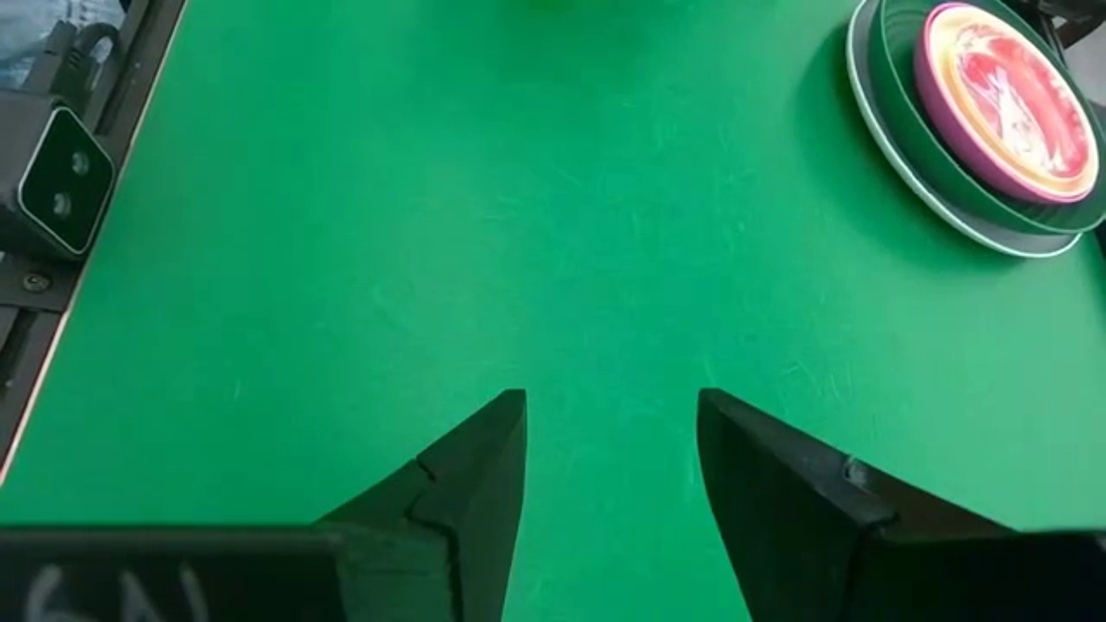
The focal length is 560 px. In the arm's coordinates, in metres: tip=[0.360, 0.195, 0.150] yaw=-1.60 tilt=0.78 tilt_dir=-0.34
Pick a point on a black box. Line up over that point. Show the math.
Black box: pixel (50, 163)
Spot straight below the gripper: (478, 474)
Gap right in the image ≈ -0.160 m
Gap up in the image ≈ 0.089 m
Image right, in the arm's axes = (cos(yaw), sin(yaw)) = (cos(-1.60), sin(-1.60)) = (-0.029, -1.000)
Image up, in the arm's axes = (-sin(yaw), cos(yaw)) = (1.000, -0.029)
Move = gap right * image right + gap up * image up = -0.160 * (-0.029, -1.000) + 0.089 * (1.000, -0.029) = (0.094, 0.157) m
Goal = tip + move = (0.360, 0.195) + (0.094, 0.157) = (0.454, 0.352) m
Distance to move = sqrt(0.094^2 + 0.157^2) = 0.183 m
Already lined up (within 0.02 m)? 0.183 >= 0.02, so no
